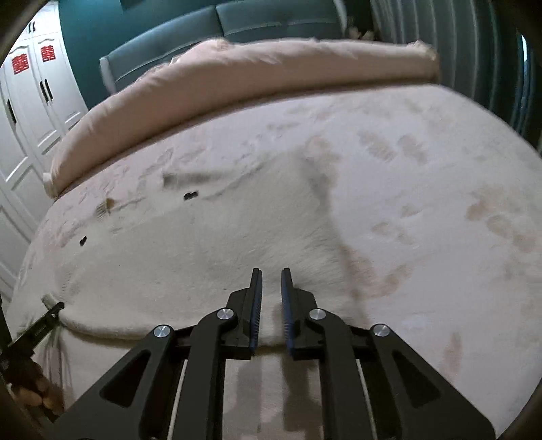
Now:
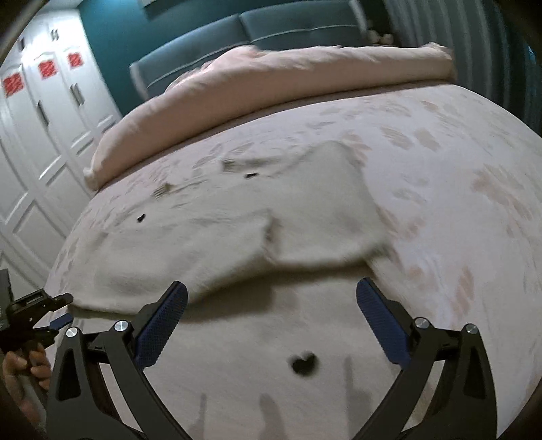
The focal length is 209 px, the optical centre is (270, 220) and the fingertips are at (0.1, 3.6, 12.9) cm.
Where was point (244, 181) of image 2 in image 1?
[181, 203]
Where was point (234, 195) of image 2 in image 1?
[166, 223]
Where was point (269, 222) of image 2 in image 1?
[197, 269]
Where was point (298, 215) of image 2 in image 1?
[233, 258]
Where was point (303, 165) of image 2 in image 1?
[248, 185]
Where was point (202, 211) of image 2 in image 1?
[133, 242]
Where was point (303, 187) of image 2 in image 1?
[244, 216]
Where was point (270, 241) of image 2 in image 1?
[197, 294]
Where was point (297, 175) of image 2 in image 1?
[239, 198]
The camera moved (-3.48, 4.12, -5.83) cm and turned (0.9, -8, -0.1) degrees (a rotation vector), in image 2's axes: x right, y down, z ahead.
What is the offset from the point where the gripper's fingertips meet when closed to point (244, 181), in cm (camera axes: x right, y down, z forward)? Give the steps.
In image 1: (181, 203)
Lens distortion: too large to triangulate
Depth ≈ 30.7 cm
Right of the camera ≈ -3.9 cm
Down from the camera ≈ -5.9 cm
Offset = (right, down, depth) - fingertips = (-3.9, -5.9, 30.7) - (0.1, 3.6, 12.9) = (-4.0, -9.5, 17.8) cm
Between the fingers? no
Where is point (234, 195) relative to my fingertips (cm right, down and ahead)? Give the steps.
In image 1: (166, 223)
Lens distortion: too large to triangulate
Depth ≈ 28.5 cm
Right of the camera = (x - centre x) · depth / focal length = (234 - 270) · 28.5 / 209 = -4.9 cm
Down from the camera = (y - centre y) · depth / focal length = (195 - 220) · 28.5 / 209 = -3.4 cm
Offset = (right, down, depth) - fingertips = (-4.9, -3.4, 28.5) - (0.1, 3.6, 12.9) = (-5.0, -7.0, 15.6) cm
Between the fingers? no
